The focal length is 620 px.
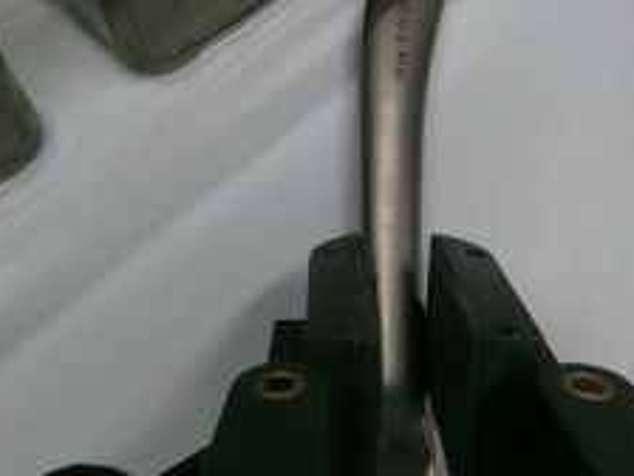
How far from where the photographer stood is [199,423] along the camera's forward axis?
0.351ft

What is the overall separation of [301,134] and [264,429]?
0.09 m

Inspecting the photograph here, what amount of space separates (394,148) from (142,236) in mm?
54

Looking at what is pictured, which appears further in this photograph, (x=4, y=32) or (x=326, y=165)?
(x=4, y=32)

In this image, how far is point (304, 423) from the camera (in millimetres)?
63

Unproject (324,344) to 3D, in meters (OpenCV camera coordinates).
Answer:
(0.001, 0.013, 0.074)

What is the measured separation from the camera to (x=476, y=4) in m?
0.15

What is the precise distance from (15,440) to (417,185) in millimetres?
84

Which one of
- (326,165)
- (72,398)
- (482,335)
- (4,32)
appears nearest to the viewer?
(482,335)

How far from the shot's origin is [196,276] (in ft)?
0.40

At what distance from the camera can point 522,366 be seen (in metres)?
0.07

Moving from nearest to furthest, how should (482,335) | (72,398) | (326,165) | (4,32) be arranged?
(482,335) → (72,398) → (326,165) → (4,32)

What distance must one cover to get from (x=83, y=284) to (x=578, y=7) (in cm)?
13.3

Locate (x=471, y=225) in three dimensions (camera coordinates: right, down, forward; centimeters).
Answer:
(3.1, -0.2, 12.1)

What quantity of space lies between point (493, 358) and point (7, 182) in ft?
0.36

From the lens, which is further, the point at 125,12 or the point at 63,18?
the point at 63,18

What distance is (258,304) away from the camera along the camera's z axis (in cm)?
11.7

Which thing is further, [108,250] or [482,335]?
[108,250]

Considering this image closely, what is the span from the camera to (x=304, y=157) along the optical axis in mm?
133

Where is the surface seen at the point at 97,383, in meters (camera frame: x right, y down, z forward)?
(-0.039, 0.026, 0.111)

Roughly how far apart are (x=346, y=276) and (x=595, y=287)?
0.06m

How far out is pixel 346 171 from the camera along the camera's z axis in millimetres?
129

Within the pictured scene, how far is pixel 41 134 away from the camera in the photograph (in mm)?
134
